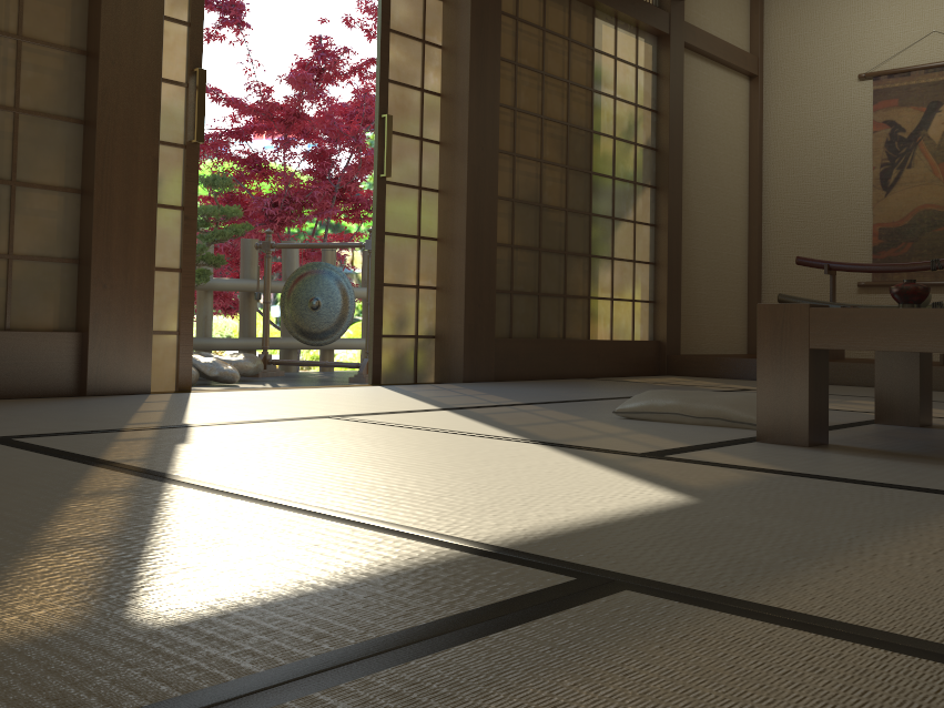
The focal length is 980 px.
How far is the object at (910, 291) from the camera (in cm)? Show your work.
Endpoints: (889, 292), (930, 292)
Physical span: about 11.1 cm
Apparent span = 930 - 889 = 41 px
Distance from the camera = focal length * physical span / apparent span = 980 * 11.1 / 41 = 265.3 cm
